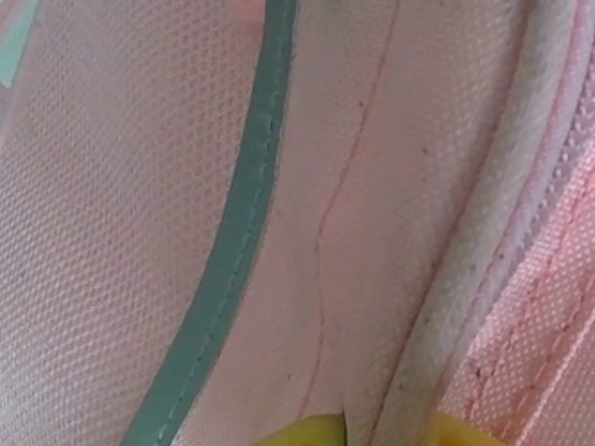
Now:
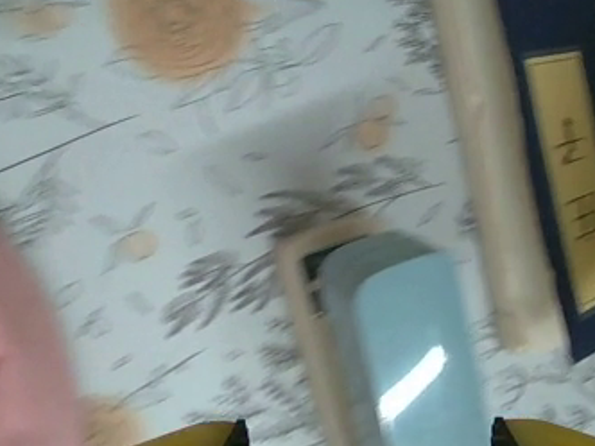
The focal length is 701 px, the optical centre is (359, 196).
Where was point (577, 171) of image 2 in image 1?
out of view
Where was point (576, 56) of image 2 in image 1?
out of view
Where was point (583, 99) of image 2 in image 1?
out of view
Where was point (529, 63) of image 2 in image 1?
out of view
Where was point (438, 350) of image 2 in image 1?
out of view
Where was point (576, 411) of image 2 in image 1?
out of view
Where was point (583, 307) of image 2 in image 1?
out of view
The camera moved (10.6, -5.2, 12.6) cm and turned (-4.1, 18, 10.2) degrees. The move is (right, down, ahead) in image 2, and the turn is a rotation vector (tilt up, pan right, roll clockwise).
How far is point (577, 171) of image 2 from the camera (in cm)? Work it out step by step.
Match in image 1: out of view, so can't triangulate
Depth by eye: about 25.5 cm
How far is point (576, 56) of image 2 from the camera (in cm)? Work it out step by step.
Match in image 1: out of view, so can't triangulate
Depth by eye: about 26.0 cm
